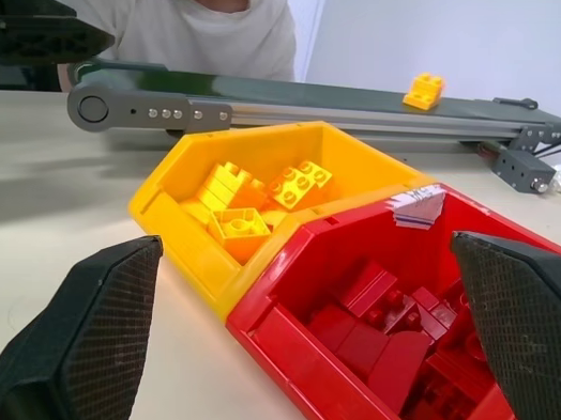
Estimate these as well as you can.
(1) What depth does the camera see the surface at (99, 234) at?
Solution: That's 11.3 in.
(2) is the surface at (365, 359) behind the surface at (146, 323) depth-wise
Solution: Yes
(3) Is the surface at (375, 249) farther from the camera than the surface at (164, 50), or is it the other way around?
Solution: the surface at (164, 50)
